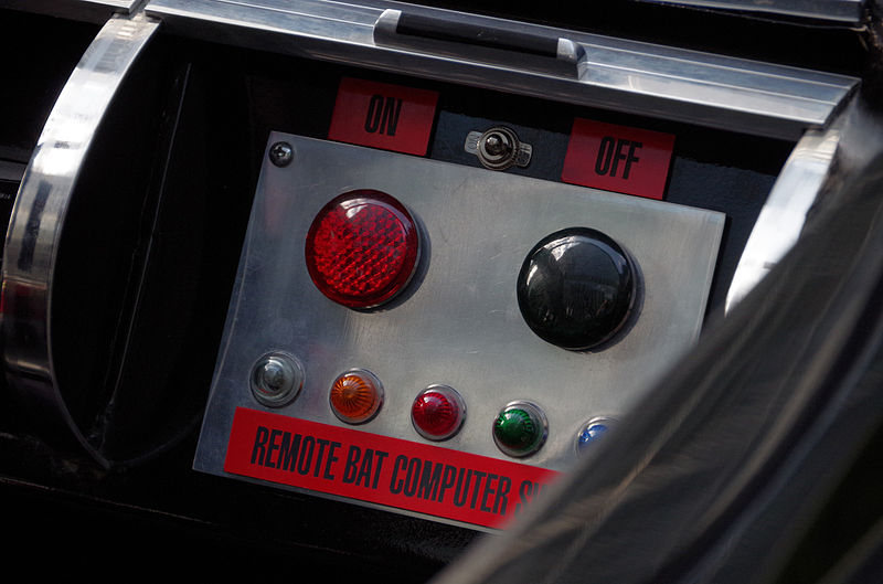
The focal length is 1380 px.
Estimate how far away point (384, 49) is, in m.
0.641
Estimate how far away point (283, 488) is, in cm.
67.1
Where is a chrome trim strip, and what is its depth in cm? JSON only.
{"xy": [784, 210], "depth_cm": 59.5}
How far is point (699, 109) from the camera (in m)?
0.618
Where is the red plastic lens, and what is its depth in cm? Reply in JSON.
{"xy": [362, 248], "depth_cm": 65.4}
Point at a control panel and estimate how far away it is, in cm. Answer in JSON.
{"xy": [443, 327], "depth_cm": 65.3}
